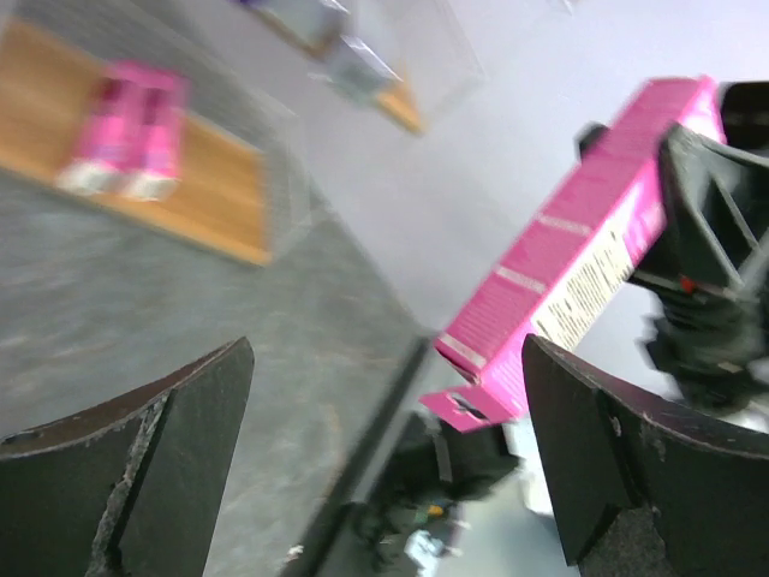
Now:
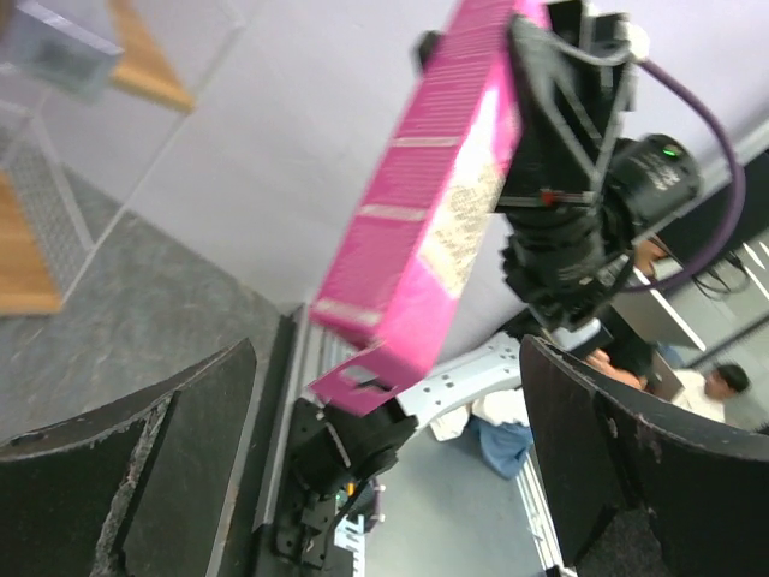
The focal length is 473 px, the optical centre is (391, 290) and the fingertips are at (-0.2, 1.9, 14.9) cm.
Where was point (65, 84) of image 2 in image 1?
[350, 94]
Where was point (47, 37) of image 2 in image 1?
[352, 61]
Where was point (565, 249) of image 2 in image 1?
[709, 331]
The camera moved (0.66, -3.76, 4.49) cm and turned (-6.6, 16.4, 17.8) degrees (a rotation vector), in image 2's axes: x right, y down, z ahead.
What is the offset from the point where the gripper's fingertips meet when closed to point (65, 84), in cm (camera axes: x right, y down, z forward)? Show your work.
Match in image 1: (350, 94)
Lens distortion: too large to triangulate
Depth by eye ≈ 24.4 cm
Right of the camera ≈ -17.1 cm
Down from the camera ≈ -10.8 cm
Offset = (right, down, depth) - fingertips = (-17.1, -10.8, 24.4) - (-0.2, 1.9, 14.9) = (-16.9, -12.7, 9.5) cm
If I closed now, would that point be between the fingertips? no
